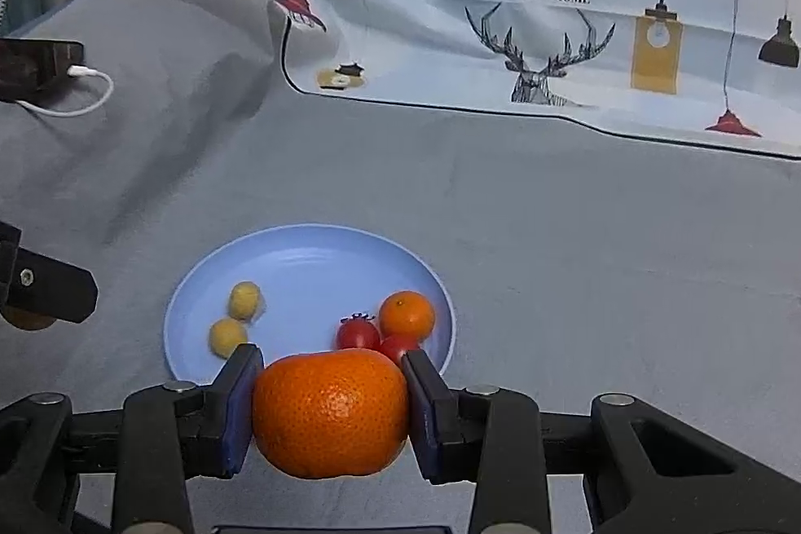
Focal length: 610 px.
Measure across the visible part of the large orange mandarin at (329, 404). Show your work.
True span ≈ 2.5 cm
Edge pixels: (325, 352), (336, 476)
Span in the image = √((336 − 325)² + (476 − 352)²) = 124 px
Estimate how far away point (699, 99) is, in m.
0.64
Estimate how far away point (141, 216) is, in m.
0.50
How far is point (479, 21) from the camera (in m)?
0.72
